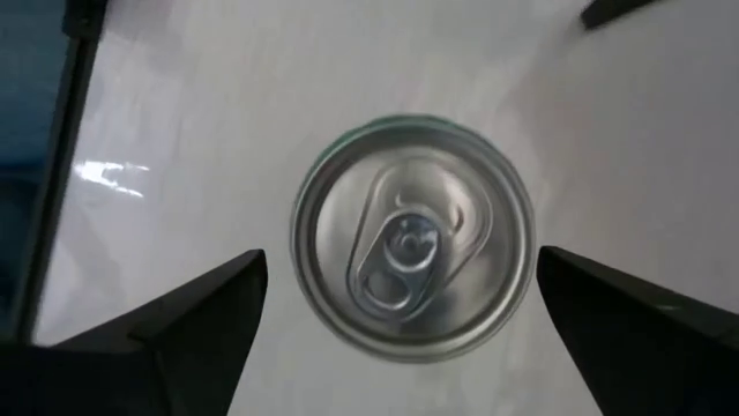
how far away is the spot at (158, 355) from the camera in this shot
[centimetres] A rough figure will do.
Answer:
approx. 6 cm
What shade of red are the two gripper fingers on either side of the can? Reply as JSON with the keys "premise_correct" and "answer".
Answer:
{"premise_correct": false, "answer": "The gripper fingers are not red; they are black."}
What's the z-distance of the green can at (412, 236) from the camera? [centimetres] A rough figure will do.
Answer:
approx. 21 cm
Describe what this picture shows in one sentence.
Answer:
A closed drink can with a silver top and a pull tab is seen from above on a shiny pale surface, with black gripper fingers on either side of it.
